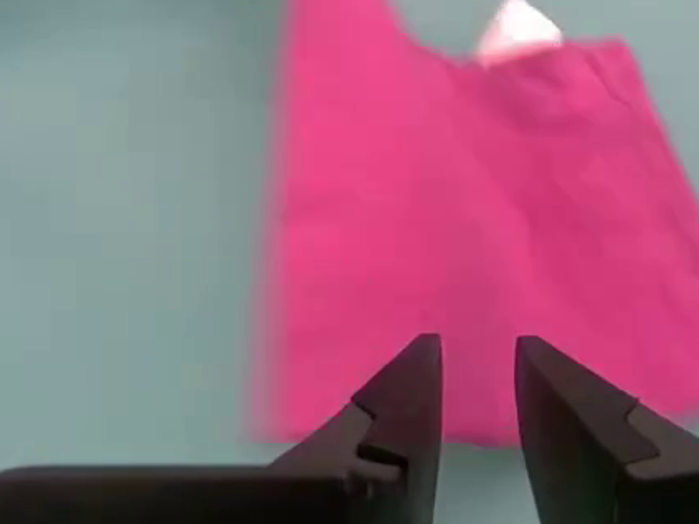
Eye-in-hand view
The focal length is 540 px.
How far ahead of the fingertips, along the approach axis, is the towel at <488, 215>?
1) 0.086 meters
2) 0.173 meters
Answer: 2
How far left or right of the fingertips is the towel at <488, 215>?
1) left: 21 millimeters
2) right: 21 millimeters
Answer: 2
